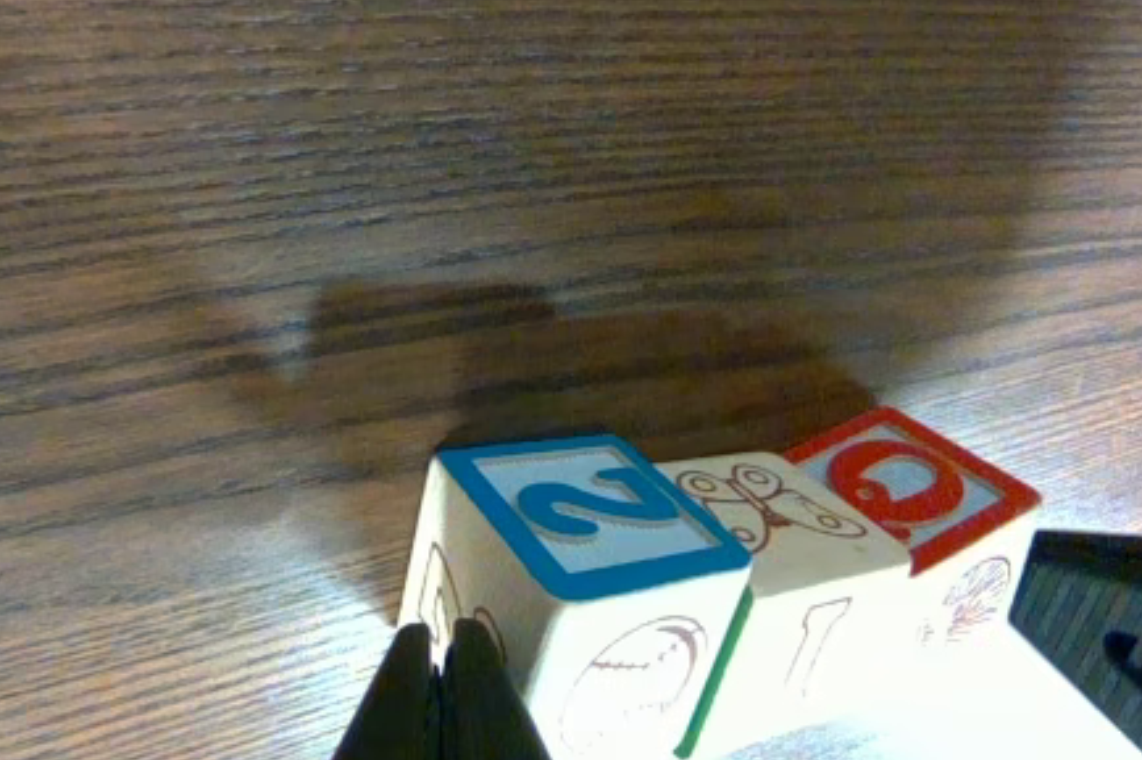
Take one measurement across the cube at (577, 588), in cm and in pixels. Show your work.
Physical size: about 4.2 cm
Edge pixels: (430, 467), (698, 687)
Apparent size = sqrt((698 - 430)^2 + (687 - 467)^2) = 347 px
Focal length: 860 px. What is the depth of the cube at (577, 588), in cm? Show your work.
Depth = focal length * physical size / apparent size = 860 * 4.2 / 347 = 10.4 cm
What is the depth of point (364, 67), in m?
0.085
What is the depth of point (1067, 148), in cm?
14.1
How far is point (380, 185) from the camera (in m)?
0.091
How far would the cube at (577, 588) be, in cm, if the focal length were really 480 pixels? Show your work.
Depth = focal length * physical size / apparent size = 480 * 4.2 / 347 = 5.8 cm
